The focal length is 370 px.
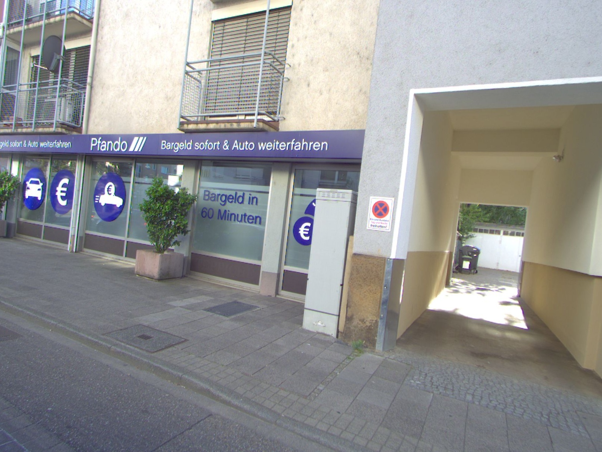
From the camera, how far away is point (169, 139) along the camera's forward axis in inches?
298

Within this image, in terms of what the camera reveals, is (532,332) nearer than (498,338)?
No

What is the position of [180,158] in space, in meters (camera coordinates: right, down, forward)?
(-2.56, -1.37, 7.77)

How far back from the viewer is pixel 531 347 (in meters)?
5.85

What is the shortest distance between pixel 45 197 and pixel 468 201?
45.2 ft

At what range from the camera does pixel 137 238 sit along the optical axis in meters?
8.61

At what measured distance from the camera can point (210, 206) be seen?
8072mm

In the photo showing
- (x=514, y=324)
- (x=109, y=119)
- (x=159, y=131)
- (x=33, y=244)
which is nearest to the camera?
(x=514, y=324)

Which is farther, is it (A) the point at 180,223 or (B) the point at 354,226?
(A) the point at 180,223

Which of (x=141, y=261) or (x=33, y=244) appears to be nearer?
(x=141, y=261)

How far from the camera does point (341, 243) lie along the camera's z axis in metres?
4.92

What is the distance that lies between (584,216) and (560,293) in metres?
2.03

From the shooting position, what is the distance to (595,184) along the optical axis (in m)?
5.44

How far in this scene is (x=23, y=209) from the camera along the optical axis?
36.7 feet

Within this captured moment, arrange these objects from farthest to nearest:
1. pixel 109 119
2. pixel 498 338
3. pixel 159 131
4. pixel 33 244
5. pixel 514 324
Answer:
pixel 33 244
pixel 109 119
pixel 159 131
pixel 514 324
pixel 498 338

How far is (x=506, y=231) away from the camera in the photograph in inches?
1050

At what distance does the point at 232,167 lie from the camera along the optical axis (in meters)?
8.70

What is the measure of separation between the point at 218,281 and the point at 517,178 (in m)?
11.0

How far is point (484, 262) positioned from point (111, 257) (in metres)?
25.6

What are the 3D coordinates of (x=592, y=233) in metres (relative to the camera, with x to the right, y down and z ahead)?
(3.97, 0.10, 5.27)

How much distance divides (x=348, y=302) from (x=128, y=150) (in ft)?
19.8

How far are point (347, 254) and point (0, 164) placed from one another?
40.0 ft

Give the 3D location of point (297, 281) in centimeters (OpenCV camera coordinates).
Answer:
(-8, 98, 676)
